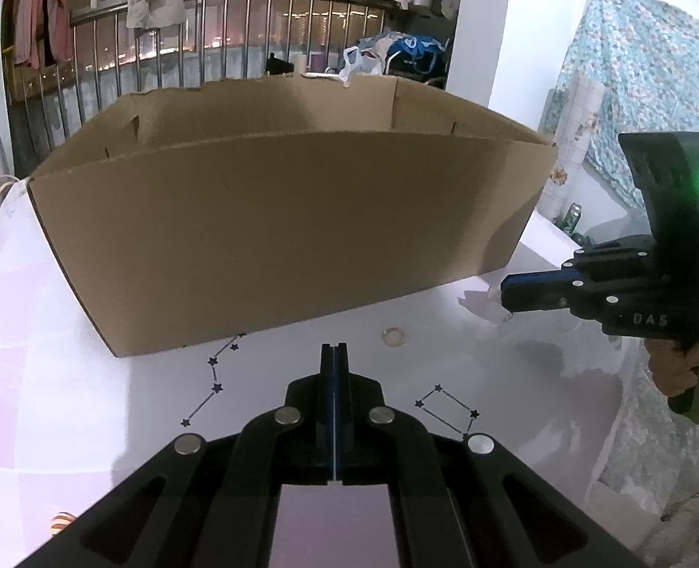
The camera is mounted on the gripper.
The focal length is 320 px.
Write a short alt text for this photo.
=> A black gripper points toward an open cardboard box on a pale surface with star patterns.
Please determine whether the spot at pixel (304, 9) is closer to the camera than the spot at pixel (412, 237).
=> Nope
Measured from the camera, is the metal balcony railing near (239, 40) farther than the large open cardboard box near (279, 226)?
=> Yep
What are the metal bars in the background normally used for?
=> Keeping people from falling
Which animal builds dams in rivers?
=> A beaver
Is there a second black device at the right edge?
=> Yes, a black device held by a hand is at the right edge.
